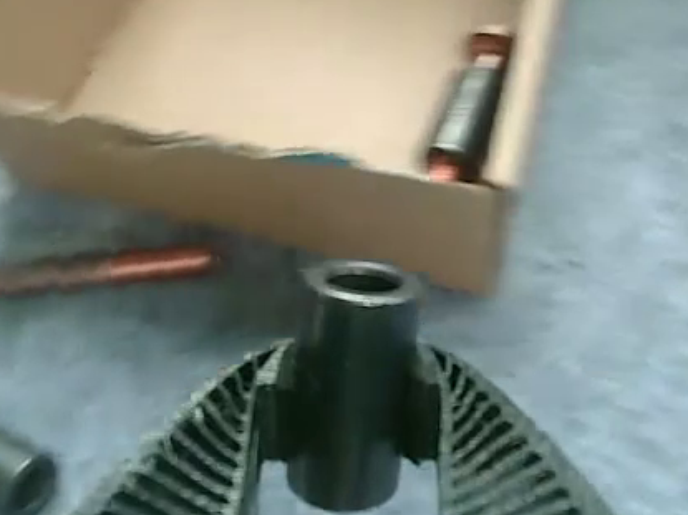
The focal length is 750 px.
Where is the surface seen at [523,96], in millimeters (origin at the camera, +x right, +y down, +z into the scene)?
(42, -38, 171)

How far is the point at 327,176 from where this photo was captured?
0.564 feet

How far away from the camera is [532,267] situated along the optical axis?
0.20 meters

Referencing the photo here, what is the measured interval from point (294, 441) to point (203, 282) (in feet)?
0.34

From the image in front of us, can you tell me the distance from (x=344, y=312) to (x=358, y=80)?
15.5cm

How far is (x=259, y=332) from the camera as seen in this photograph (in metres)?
0.20

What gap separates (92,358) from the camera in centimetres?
20.5

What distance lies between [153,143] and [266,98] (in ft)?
0.23

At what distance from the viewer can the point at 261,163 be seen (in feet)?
0.57

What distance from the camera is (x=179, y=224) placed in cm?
22.3

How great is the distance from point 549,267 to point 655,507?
0.07m

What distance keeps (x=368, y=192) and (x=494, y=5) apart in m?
0.12

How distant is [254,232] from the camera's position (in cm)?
21.2

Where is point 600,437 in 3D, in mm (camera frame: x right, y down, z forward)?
(62, 44, 179)

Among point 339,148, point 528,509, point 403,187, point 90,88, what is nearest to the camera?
point 528,509

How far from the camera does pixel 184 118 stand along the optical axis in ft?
0.80

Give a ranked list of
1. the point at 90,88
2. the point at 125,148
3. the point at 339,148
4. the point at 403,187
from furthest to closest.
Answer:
the point at 90,88 → the point at 339,148 → the point at 125,148 → the point at 403,187

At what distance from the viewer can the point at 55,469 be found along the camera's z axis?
0.604 feet

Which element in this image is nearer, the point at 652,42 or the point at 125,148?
the point at 125,148

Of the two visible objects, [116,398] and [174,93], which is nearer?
[116,398]

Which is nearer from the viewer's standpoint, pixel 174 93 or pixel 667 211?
pixel 667 211

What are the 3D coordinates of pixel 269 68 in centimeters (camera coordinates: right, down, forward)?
(-2.5, -6.4, 25.2)

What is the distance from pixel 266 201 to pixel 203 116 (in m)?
0.07
